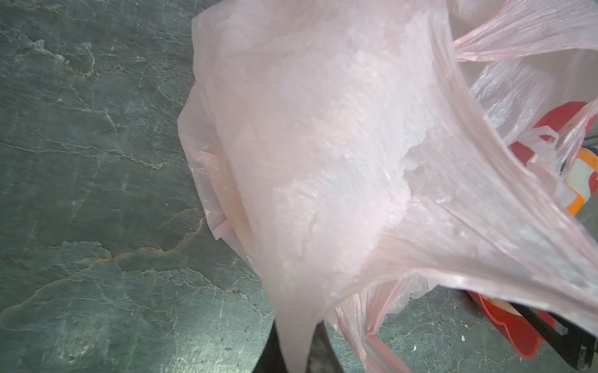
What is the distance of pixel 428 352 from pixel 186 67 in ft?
1.29

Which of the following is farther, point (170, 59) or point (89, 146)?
point (170, 59)

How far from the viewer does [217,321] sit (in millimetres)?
162

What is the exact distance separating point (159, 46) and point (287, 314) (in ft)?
0.74

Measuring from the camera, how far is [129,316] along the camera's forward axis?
14.1 cm

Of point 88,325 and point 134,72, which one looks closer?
point 88,325

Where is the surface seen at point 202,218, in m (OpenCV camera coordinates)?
(-0.079, 0.031, 0.172)

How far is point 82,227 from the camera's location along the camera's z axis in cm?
13.9

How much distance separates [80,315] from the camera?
0.429ft

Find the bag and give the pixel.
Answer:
(323, 161)

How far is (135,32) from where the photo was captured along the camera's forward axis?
0.18 m

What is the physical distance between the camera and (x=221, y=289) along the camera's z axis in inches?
6.59

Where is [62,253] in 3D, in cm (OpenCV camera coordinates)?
(-15.0, 4.5, 13.3)

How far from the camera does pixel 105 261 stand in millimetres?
141

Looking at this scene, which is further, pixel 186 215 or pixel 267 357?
pixel 186 215

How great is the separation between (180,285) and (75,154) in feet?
0.37

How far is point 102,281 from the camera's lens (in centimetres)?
13.8

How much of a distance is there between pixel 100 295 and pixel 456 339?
0.39 meters
